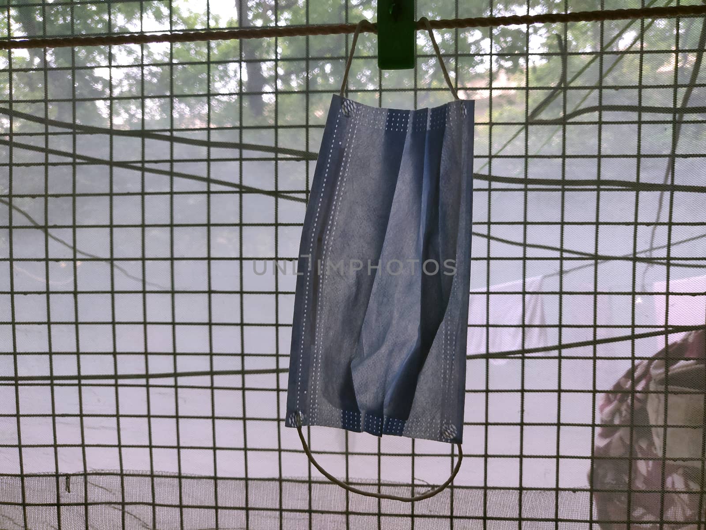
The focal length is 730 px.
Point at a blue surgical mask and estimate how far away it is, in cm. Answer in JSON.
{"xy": [384, 274], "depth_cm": 38.3}
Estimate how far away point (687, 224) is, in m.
0.478
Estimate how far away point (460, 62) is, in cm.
48.9
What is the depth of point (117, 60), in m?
0.511
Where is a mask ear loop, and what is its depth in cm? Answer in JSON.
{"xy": [369, 493], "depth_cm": 39.0}
